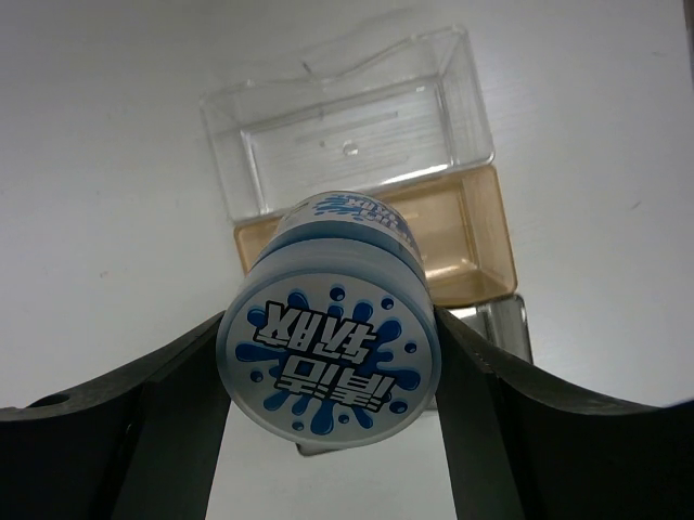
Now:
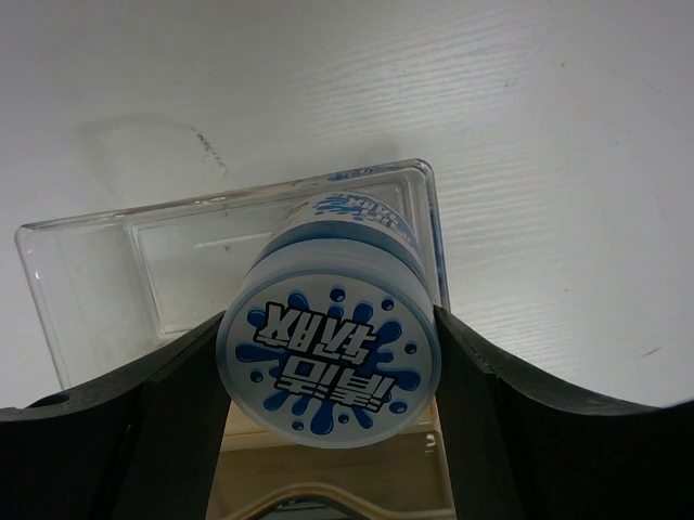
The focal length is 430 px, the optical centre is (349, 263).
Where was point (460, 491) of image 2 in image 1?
on the gripper
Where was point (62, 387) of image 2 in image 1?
[182, 269]
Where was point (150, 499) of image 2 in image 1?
on the gripper
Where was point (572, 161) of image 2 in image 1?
[561, 67]
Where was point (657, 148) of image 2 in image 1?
[618, 56]
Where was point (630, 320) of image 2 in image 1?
[617, 183]
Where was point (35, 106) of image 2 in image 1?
[187, 46]
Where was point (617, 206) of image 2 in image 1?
[596, 97]
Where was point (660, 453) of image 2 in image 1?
on the gripper
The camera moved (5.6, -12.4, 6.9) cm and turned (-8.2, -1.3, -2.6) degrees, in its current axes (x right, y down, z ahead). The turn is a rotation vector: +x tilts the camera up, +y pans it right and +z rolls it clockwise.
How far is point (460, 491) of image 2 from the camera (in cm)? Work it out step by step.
Same point in image 1: it moves with the camera, so can't triangulate
Estimated depth ≈ 10.4 cm
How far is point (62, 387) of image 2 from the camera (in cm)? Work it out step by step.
Same point in image 1: (182, 269)
Lens distortion: small
With the camera's turn undone = (182, 269) rotated by (8.2, 1.3, 2.6) degrees = (193, 200)
Disparity in y = 200 - 387 = -187 px
Pixels from centre = 200 - 263 = -63 px
Depth = (focal length · move down - pixels from centre · move ahead) / disparity = (430 · (-12.4) - (-63) · 6.9) / (-187) = (-5332 - (-434.7)) / (-187) = -4897.3 / (-187) = 26.2 cm
